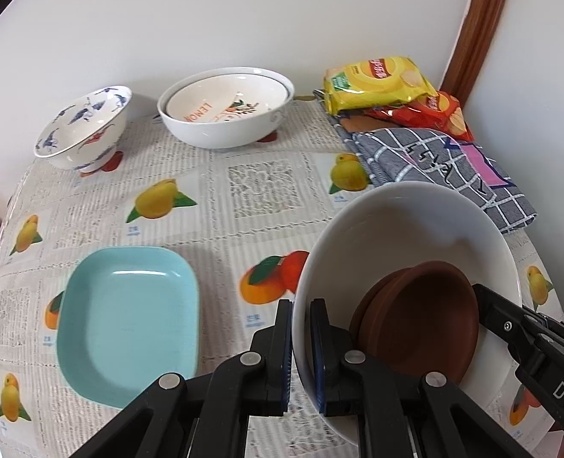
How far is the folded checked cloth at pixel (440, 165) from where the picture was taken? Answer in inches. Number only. 12.4
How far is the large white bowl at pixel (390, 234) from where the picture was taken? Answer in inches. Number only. 4.9
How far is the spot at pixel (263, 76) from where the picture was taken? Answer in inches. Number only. 15.0
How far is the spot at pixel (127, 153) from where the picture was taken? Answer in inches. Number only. 13.8
